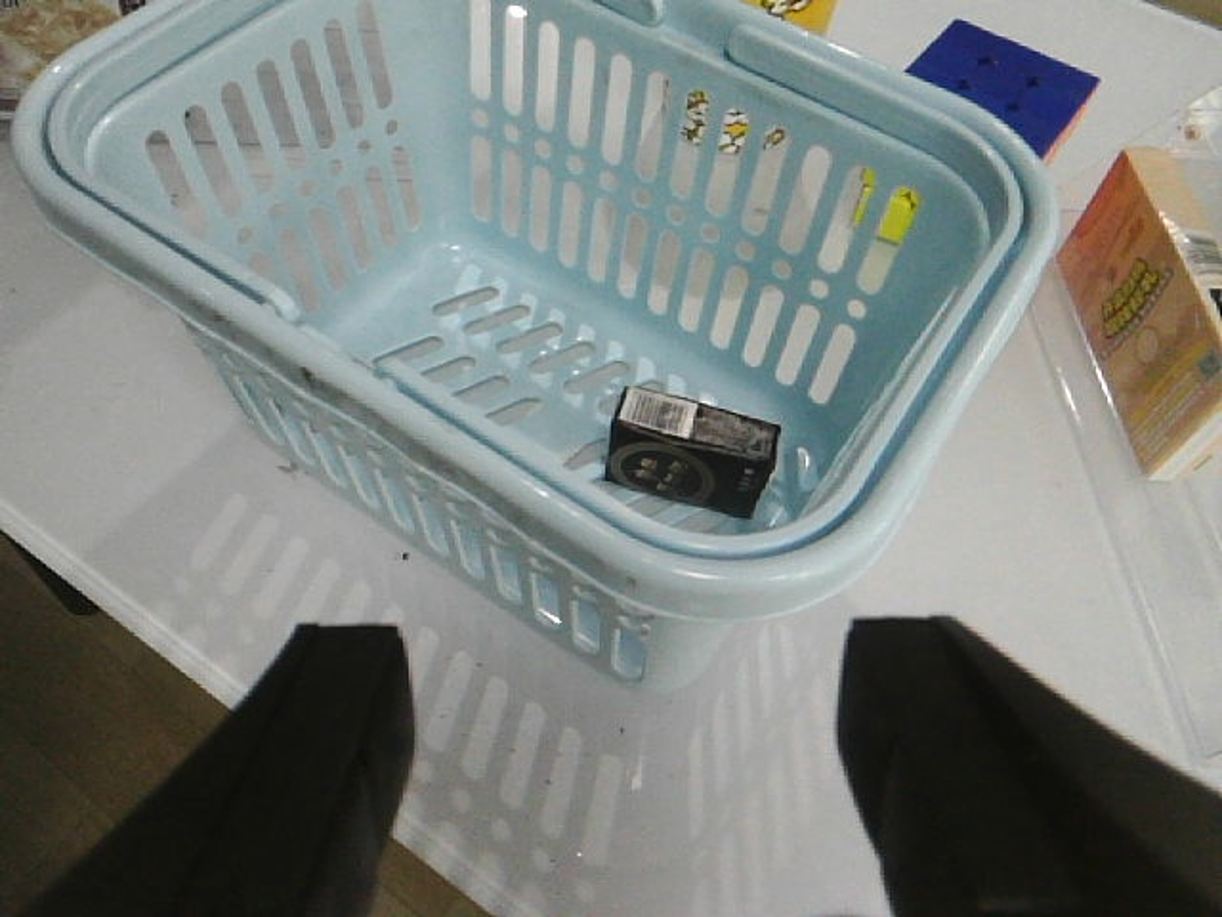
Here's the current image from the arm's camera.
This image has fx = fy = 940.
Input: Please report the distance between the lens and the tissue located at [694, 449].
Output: 0.405 metres
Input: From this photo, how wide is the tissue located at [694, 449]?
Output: 0.072 metres
